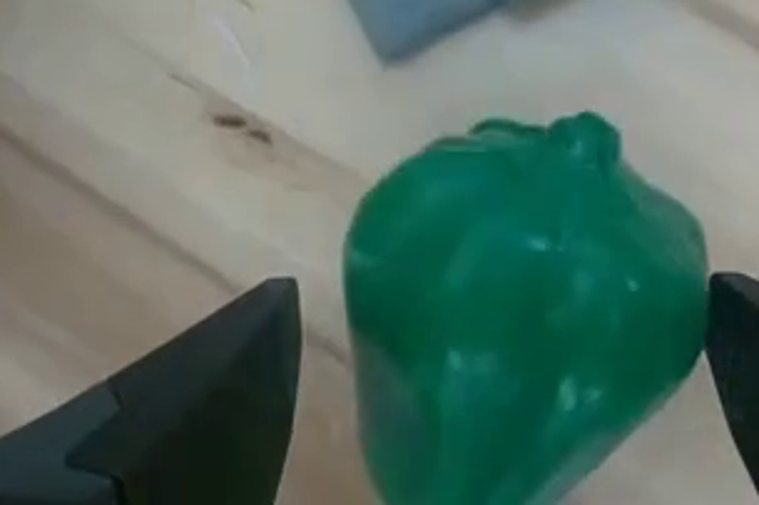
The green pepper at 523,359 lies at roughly 9 centimetres from the camera.
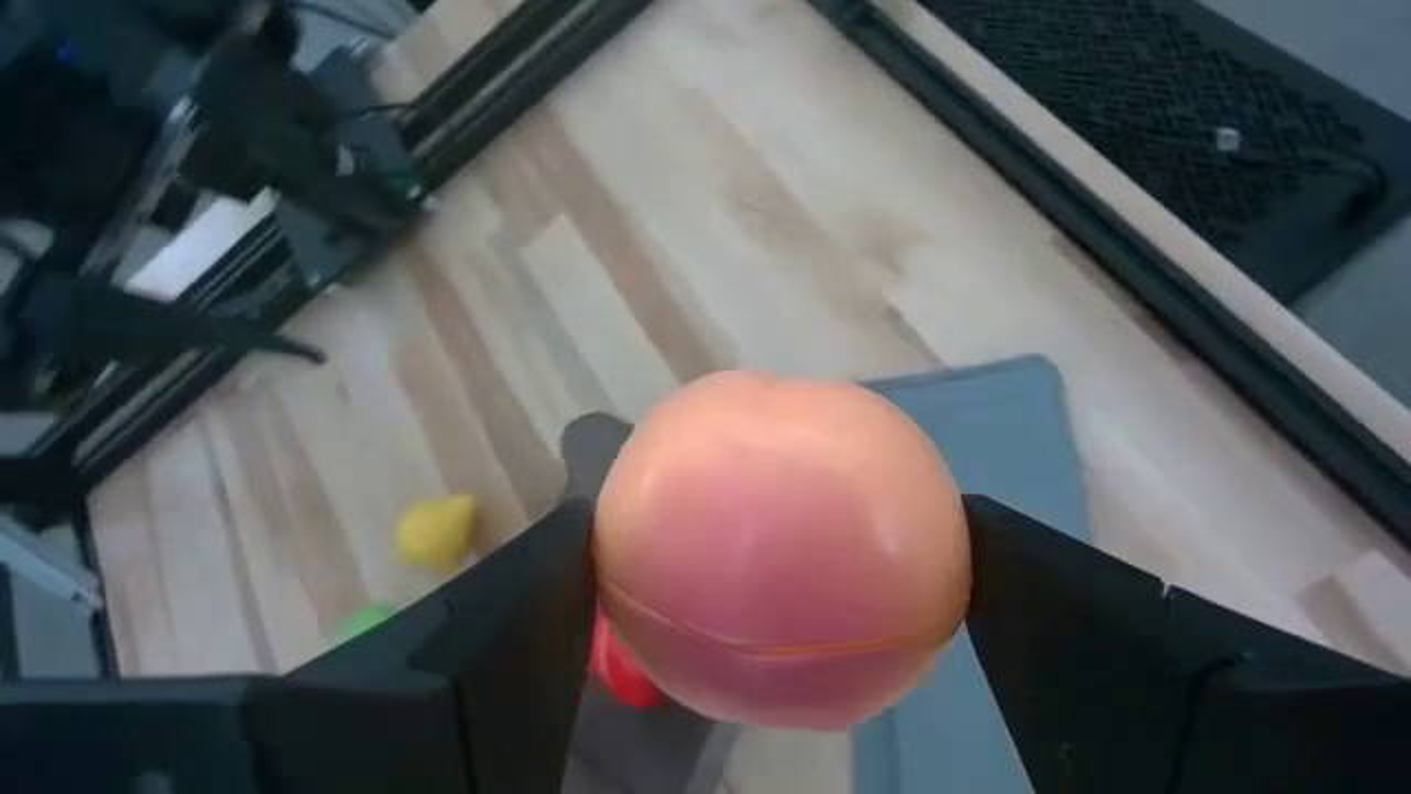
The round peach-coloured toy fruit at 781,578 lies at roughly 8 centimetres from the camera.
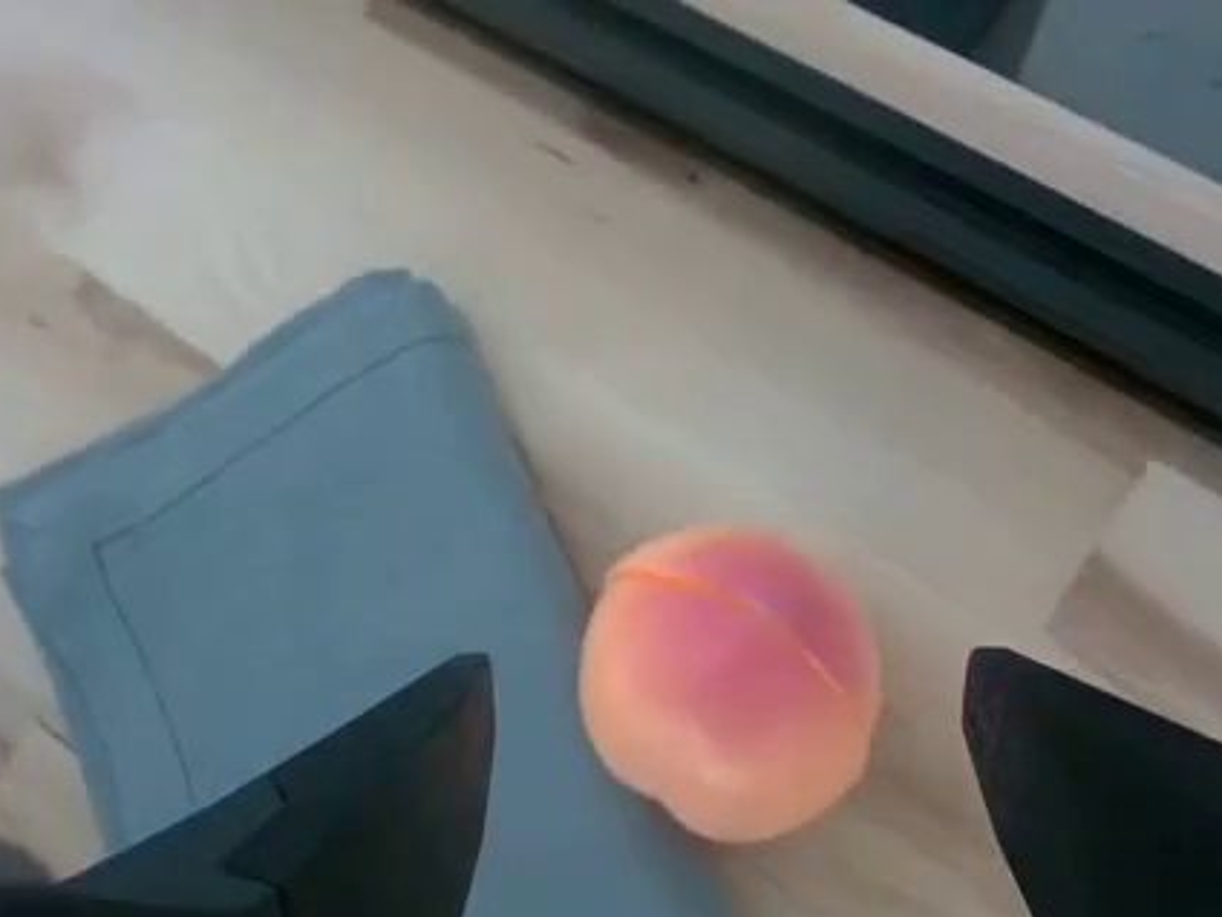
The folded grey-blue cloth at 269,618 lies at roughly 19 centimetres from the camera.
